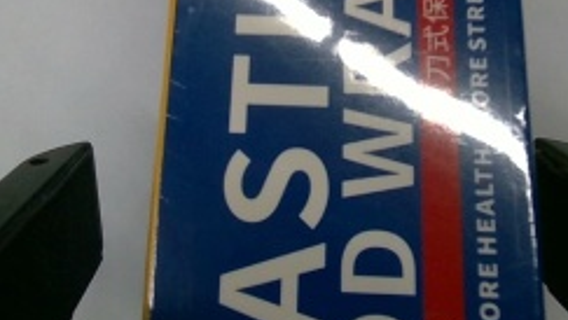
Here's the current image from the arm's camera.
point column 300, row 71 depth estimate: 7.1 centimetres.
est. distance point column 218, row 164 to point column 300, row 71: 1.7 centimetres.
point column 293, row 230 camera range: 6.8 centimetres.
